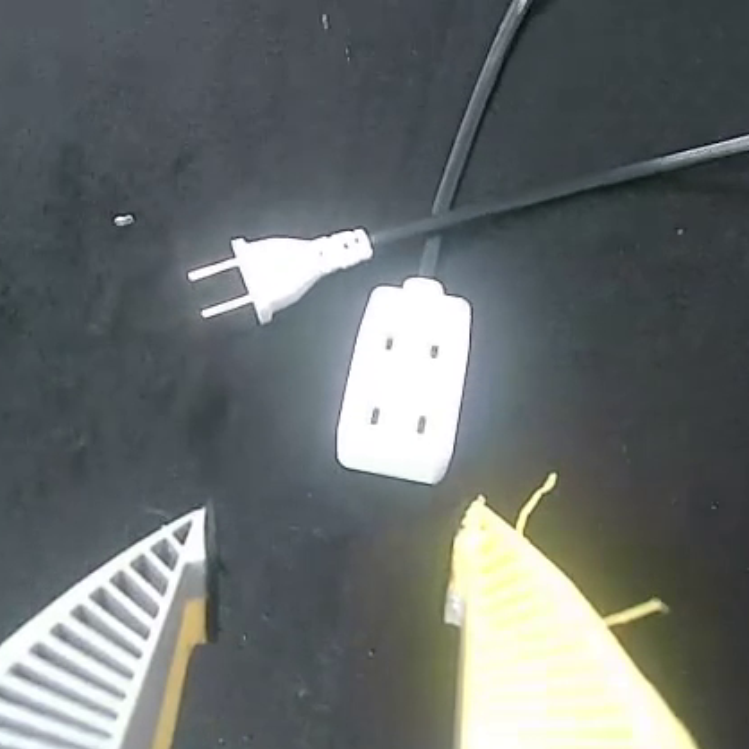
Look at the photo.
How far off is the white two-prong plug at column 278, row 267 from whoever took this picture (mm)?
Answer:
Looks like 230 mm.
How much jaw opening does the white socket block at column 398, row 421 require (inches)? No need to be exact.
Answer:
Just about 1 in.
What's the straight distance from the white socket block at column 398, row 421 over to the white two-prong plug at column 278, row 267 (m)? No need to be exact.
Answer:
About 0.06 m apart.
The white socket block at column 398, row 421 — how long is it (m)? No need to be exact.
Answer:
0.06 m or so.
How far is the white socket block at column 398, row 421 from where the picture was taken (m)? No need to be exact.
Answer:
0.20 m from the camera.
